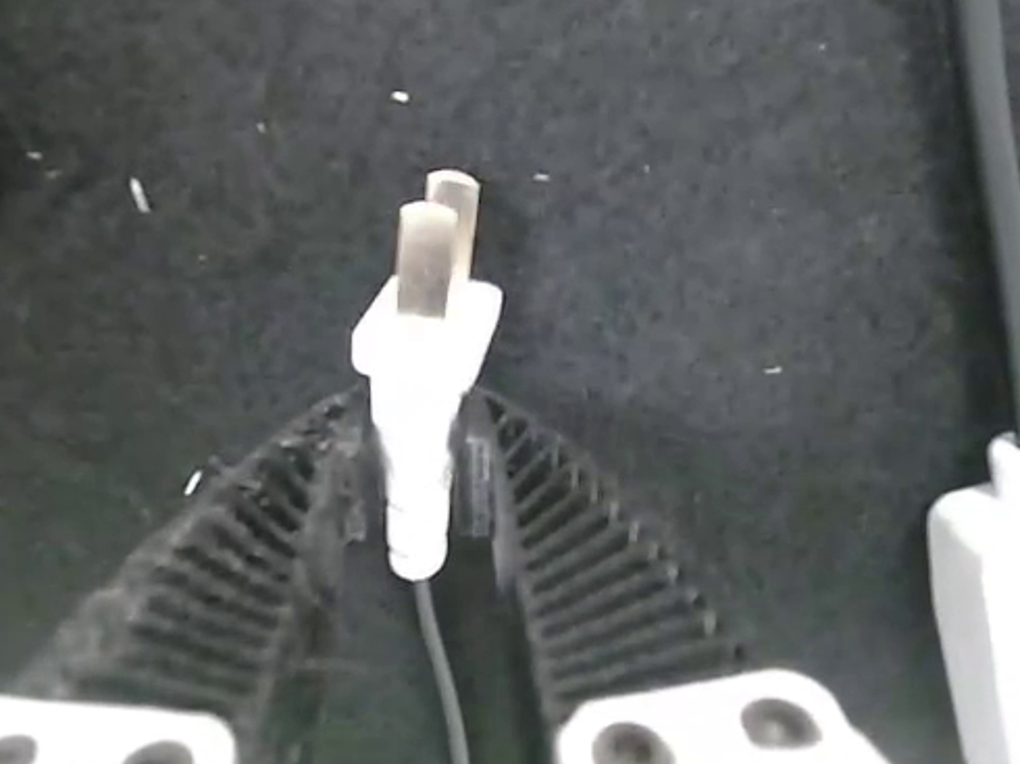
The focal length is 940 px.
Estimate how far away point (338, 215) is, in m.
0.12
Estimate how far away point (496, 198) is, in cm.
11.7
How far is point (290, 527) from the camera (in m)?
0.10
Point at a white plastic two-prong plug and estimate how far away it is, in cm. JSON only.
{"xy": [423, 334], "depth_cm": 11.0}
